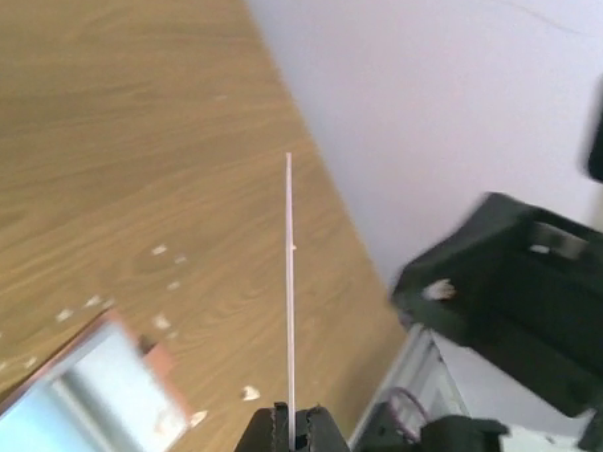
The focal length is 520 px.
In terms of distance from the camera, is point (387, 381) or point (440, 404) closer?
point (387, 381)

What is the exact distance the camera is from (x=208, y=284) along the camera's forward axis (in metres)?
0.460

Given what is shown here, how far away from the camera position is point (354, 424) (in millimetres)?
568

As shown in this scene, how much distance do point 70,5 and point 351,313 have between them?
443mm

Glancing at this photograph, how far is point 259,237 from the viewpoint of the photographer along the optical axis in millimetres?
547

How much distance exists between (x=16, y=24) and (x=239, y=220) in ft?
0.826

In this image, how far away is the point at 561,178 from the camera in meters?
0.645

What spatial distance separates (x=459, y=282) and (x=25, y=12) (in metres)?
0.386

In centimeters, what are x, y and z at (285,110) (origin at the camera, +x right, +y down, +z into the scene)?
(-2.1, -15.0, 69.0)

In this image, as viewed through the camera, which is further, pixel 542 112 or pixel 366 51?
pixel 366 51

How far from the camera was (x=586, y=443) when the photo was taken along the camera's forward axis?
0.123 metres

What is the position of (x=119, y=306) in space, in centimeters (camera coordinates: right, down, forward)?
(-13.4, 6.0, 37.7)

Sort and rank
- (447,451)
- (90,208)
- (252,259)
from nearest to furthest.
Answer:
(90,208) → (447,451) → (252,259)

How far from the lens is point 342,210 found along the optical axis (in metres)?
0.726

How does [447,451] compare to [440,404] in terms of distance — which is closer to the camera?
[447,451]

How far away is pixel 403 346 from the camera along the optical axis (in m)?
0.733

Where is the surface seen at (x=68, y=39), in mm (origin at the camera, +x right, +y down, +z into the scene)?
(-192, -153, 428)

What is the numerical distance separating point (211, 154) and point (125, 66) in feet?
0.375

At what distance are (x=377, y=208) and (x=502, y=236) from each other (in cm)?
56.2

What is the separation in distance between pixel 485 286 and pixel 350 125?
1.820ft

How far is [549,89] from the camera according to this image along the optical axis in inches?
24.56

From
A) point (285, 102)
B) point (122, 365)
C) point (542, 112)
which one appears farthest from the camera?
point (285, 102)

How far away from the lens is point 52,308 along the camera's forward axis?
334 millimetres
